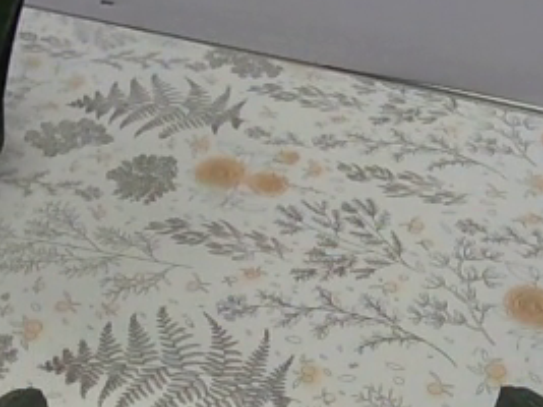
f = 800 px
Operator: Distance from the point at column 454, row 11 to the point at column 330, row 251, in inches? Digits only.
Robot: 11.1
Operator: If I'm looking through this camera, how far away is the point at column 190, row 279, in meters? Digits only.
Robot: 0.550
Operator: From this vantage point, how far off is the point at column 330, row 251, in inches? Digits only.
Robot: 22.5
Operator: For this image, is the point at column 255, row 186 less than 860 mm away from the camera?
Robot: Yep
